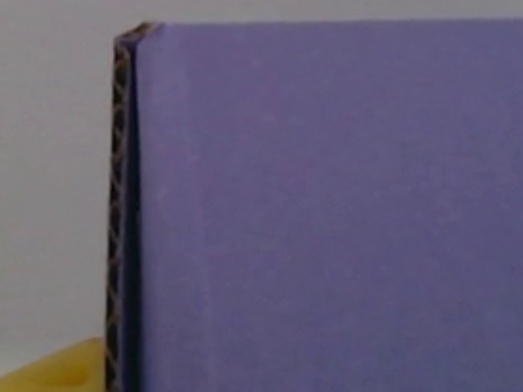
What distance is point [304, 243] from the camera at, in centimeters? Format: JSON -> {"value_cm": 6.5}
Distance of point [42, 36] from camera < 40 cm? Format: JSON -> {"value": true}
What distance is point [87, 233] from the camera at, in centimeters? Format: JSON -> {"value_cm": 18.4}
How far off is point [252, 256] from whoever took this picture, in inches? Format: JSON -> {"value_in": 2.5}
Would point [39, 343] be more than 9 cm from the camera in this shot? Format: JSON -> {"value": true}
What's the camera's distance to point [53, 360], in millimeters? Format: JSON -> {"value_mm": 83}
